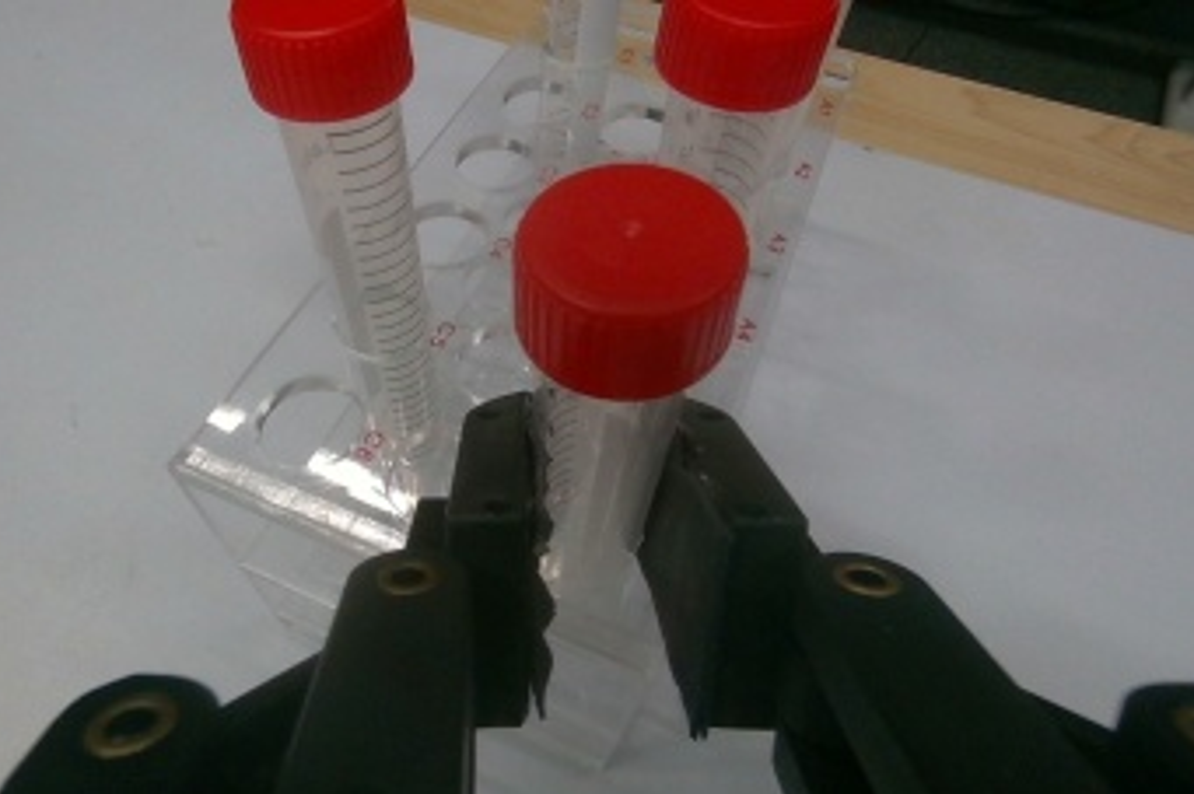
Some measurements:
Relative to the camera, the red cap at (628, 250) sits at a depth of 0.05 m.
